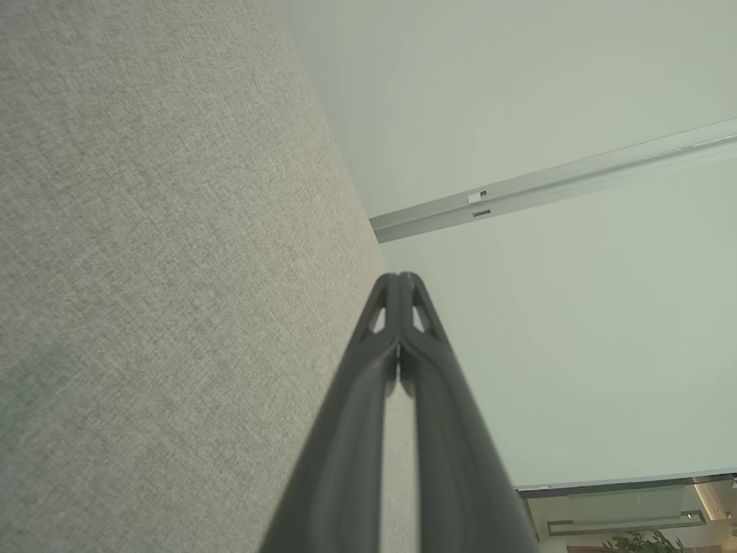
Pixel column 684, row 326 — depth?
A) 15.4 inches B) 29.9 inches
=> B) 29.9 inches
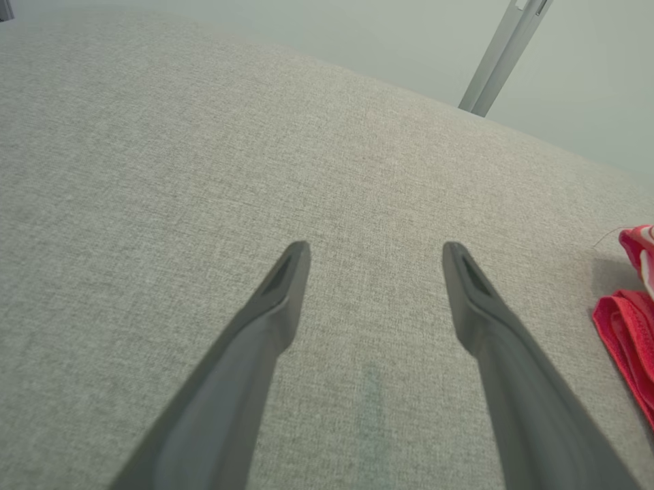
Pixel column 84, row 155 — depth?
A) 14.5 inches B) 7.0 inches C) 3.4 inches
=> B) 7.0 inches
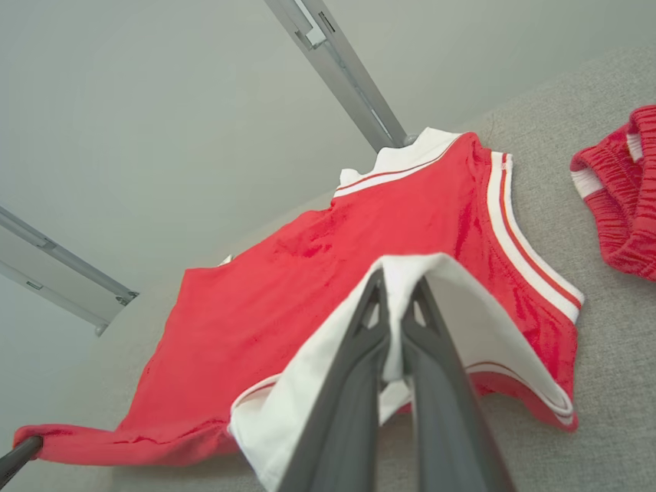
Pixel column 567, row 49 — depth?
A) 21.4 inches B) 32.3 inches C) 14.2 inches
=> A) 21.4 inches
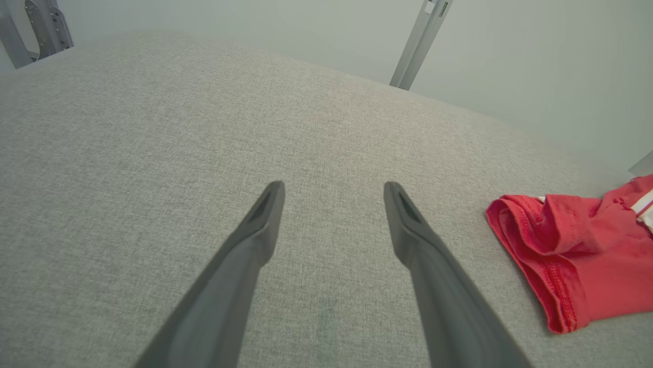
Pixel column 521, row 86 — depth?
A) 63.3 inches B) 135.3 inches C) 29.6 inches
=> C) 29.6 inches
